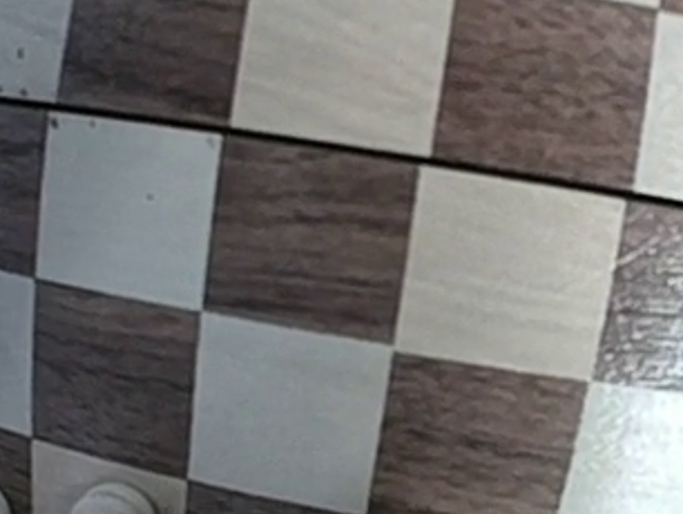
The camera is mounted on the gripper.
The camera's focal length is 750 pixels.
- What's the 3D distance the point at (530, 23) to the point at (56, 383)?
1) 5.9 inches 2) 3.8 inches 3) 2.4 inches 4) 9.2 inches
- 2
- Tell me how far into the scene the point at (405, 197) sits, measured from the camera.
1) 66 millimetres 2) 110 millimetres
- 2
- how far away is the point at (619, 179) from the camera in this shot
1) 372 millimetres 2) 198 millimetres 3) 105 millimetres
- 3
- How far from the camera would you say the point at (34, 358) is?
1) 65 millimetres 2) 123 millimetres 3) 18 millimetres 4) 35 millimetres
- 2
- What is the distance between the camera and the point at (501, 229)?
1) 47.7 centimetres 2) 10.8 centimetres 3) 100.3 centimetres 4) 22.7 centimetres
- 2
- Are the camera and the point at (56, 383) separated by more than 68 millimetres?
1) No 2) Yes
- 2
